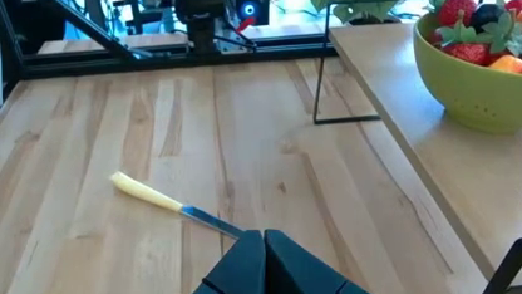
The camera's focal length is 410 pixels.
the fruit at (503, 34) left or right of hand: right
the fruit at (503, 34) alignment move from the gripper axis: 188 millimetres right and 54 millimetres up
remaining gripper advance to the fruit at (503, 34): 217 millimetres
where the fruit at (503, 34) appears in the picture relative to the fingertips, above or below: above
